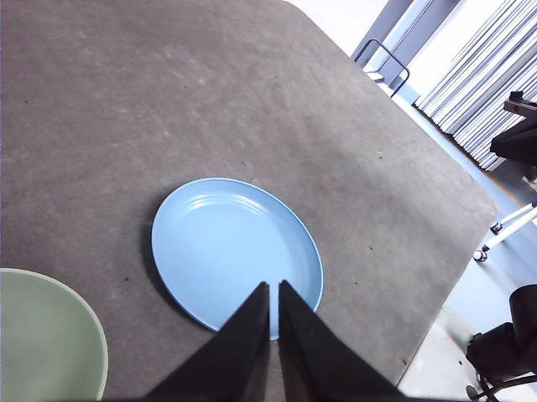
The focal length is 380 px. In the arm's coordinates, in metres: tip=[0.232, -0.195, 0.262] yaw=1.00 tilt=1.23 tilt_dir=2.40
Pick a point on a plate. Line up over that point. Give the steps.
Plate: pixel (224, 236)
Spot straight below the gripper: below the picture
Error right in the picture ≈ 0.038 m
Error up in the picture ≈ 0.224 m
Picture right, in the arm's axes = (cos(yaw), sin(yaw)) = (cos(1.00), sin(1.00)) = (0.540, 0.841)
Picture up, in the arm's axes = (-sin(yaw), cos(yaw)) = (-0.841, 0.540)
Move = error right × picture right + error up × picture up = 0.038 × (0.540, 0.841) + 0.224 × (-0.841, 0.540) = (-0.168, 0.153) m
Goal = tip + move = (0.232, -0.195) + (-0.168, 0.153) = (0.064, -0.042) m
Distance to move = √((-0.168)² + 0.153²) = 0.227 m
Lined up before the move (within 0.02 m)? 0.227 ≥ 0.02, so no
